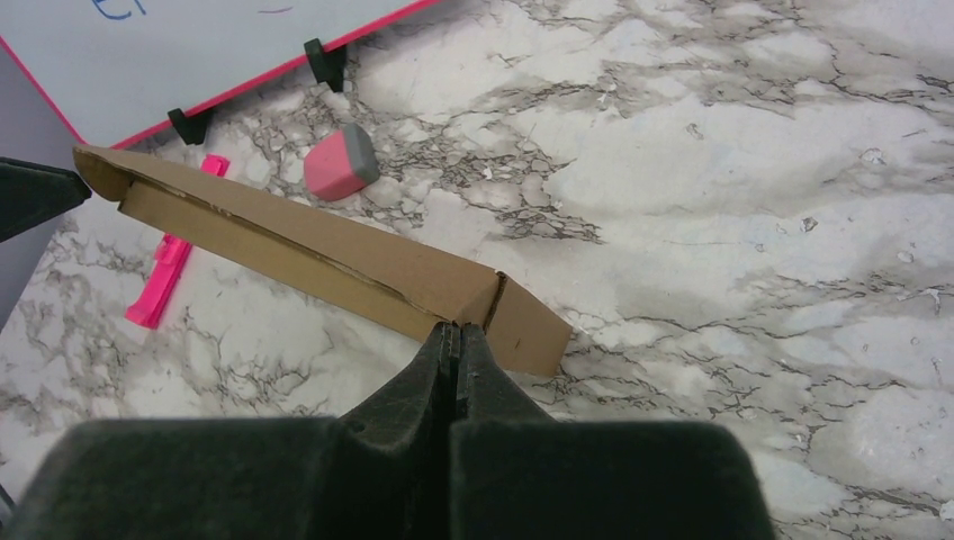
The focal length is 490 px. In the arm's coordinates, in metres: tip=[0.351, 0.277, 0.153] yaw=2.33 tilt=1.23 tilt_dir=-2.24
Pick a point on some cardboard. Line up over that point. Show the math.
Cardboard: pixel (408, 286)
Where the gripper would land: (548, 375)
Gap right in the image ≈ -0.018 m
Gap up in the image ≈ 0.017 m
Image right, in the arm's axes = (cos(yaw), sin(yaw)) = (cos(2.33), sin(2.33)) = (-0.688, 0.725)
Image up, in the arm's axes = (-sin(yaw), cos(yaw)) = (-0.725, -0.688)
Move = gap right · image right + gap up · image up = -0.018 · (-0.688, 0.725) + 0.017 · (-0.725, -0.688) = (0.000, -0.025) m
Goal = tip + move = (0.351, 0.277) + (0.000, -0.025) = (0.351, 0.252) m
Distance to move = √(0.000² + (-0.025)²) = 0.025 m
Lined up before the move (within 0.02 m)? 0.025 ≥ 0.02, so no
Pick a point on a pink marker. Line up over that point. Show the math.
Pink marker: pixel (144, 312)
Where the gripper would land: (548, 375)
Gap right in the image ≈ -0.345 m
Gap up in the image ≈ 0.071 m
Image right, in the arm's axes = (cos(yaw), sin(yaw)) = (cos(2.33), sin(2.33)) = (-0.688, 0.725)
Image up, in the arm's axes = (-sin(yaw), cos(yaw)) = (-0.725, -0.688)
Move = gap right · image right + gap up · image up = -0.345 · (-0.688, 0.725) + 0.071 · (-0.725, -0.688) = (0.186, -0.299) m
Goal = tip + move = (0.351, 0.277) + (0.186, -0.299) = (0.537, -0.022) m
Distance to move = √(0.186² + (-0.299)²) = 0.352 m
Lined up before the move (within 0.02 m)? 0.352 ≥ 0.02, so no
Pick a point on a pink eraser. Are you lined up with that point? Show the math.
Pink eraser: pixel (342, 169)
Where the gripper would land: (548, 375)
Gap right in the image ≈ -0.144 m
Gap up in the image ≈ 0.152 m
Image right, in the arm's axes = (cos(yaw), sin(yaw)) = (cos(2.33), sin(2.33)) = (-0.688, 0.725)
Image up, in the arm's axes = (-sin(yaw), cos(yaw)) = (-0.725, -0.688)
Move = gap right · image right + gap up · image up = -0.144 · (-0.688, 0.725) + 0.152 · (-0.725, -0.688) = (-0.011, -0.209) m
Goal = tip + move = (0.351, 0.277) + (-0.011, -0.209) = (0.340, 0.068) m
Distance to move = √((-0.011)² + (-0.209)²) = 0.209 m
Lined up (within 0.02 m)? 0.209 ≥ 0.02, so no
